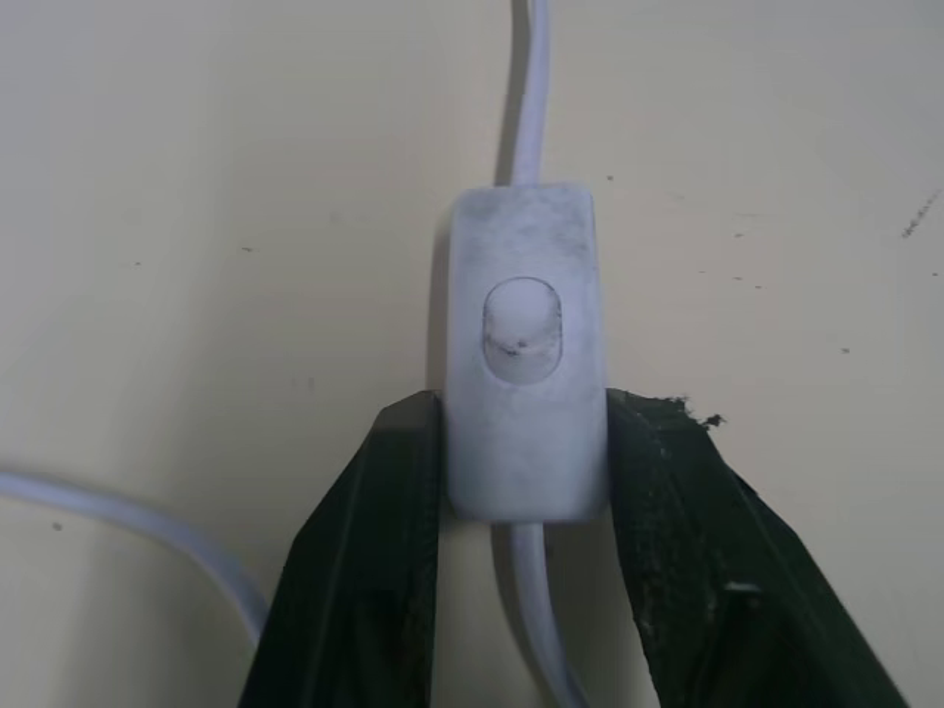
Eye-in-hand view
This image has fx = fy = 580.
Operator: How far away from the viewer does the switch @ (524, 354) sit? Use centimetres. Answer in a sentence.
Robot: From the lens, the switch @ (524, 354) is about 8.9cm away.
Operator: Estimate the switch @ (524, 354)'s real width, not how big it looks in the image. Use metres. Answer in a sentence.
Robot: To fit around the switch @ (524, 354), the fingers should spread 0.012m.
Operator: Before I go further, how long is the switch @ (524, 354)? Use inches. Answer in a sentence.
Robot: At full length, the switch @ (524, 354) measures close to 0.7in.
